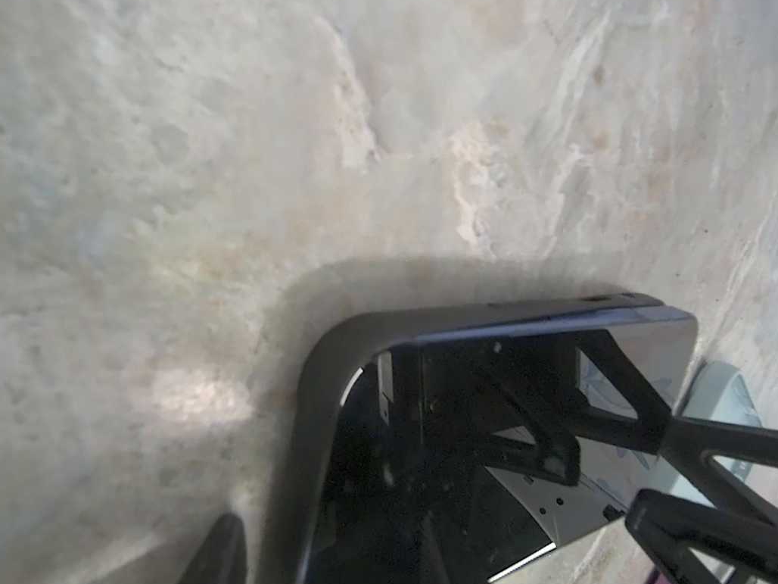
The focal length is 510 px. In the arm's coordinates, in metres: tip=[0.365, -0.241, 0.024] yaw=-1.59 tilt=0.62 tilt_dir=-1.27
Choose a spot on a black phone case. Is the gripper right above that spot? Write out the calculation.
Black phone case: at (309, 428)
Spot straight below the gripper: (320, 534)
Gap right in the image: about 0.001 m
Gap up in the image: about 0.019 m
Image right, in the arm's axes = (cos(yaw), sin(yaw)) = (cos(-1.59), sin(-1.59)) = (-0.019, -1.000)
Image up, in the arm's axes = (-sin(yaw), cos(yaw)) = (1.000, -0.019)
Move = gap right * image right + gap up * image up = 0.001 * (-0.019, -1.000) + 0.019 * (1.000, -0.019) = (0.019, -0.001) m
New position = tip + move = (0.365, -0.241) + (0.019, -0.001) = (0.384, -0.242) m
Length of the move = sqrt(0.019^2 + (-0.001)^2) = 0.019 m
Lined up (within 0.02 m)? 0.019 < 0.02, so yes
